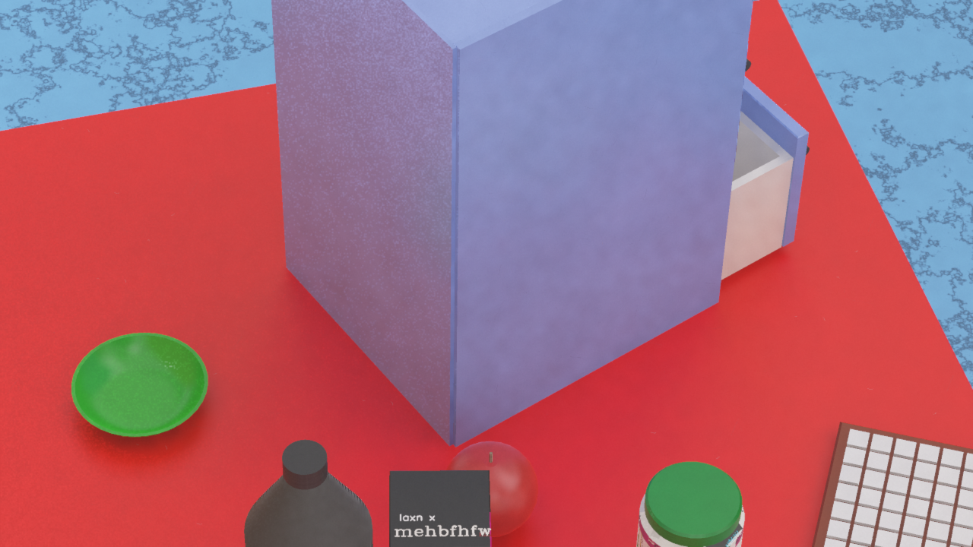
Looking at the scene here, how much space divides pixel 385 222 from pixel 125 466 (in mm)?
295

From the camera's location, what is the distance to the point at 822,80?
3915 mm

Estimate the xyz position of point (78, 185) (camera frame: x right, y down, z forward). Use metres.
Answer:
(-0.358, -0.077, 2.467)

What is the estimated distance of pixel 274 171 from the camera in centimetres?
248.3

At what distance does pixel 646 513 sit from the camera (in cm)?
208.8

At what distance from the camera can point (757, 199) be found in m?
2.35

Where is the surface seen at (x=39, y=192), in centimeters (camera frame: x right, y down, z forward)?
(-39.1, -7.1, 246.1)

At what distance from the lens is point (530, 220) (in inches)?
84.07

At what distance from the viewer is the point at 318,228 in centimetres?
230.5

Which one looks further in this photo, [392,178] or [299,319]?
[299,319]

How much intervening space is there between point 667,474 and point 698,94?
29.7cm

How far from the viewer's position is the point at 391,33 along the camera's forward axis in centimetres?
202.5

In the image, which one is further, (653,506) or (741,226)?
(741,226)

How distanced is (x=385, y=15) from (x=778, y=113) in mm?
452

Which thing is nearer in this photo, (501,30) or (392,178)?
(501,30)

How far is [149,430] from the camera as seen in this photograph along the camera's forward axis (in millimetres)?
2272

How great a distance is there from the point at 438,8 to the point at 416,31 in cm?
2.3
